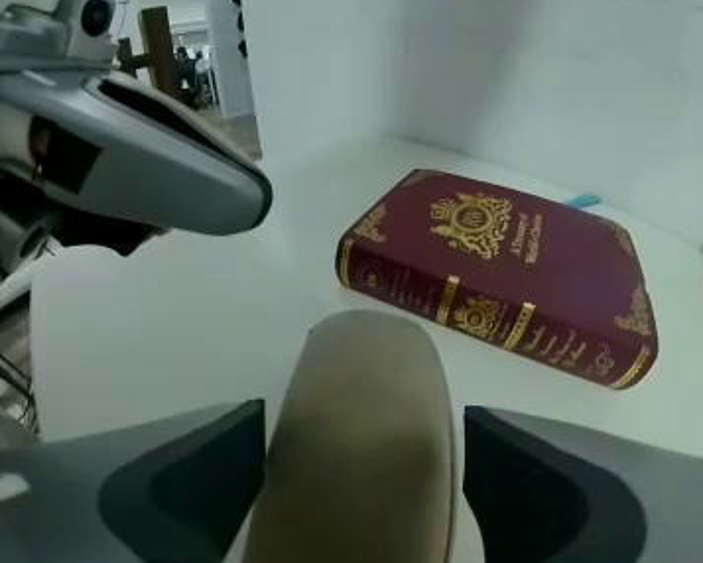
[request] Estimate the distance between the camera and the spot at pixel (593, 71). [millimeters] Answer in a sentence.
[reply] Looking through the camera, the spot at pixel (593, 71) is about 252 mm away.
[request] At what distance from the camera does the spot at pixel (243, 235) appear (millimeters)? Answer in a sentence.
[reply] The z-distance from the camera to the spot at pixel (243, 235) is 294 mm.
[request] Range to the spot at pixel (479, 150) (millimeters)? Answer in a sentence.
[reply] In this image, the depth of the spot at pixel (479, 150) is roughly 421 mm.
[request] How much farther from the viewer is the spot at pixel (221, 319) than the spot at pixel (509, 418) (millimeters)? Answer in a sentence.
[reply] The extra depth of the spot at pixel (221, 319) over the spot at pixel (509, 418) is 143 mm.
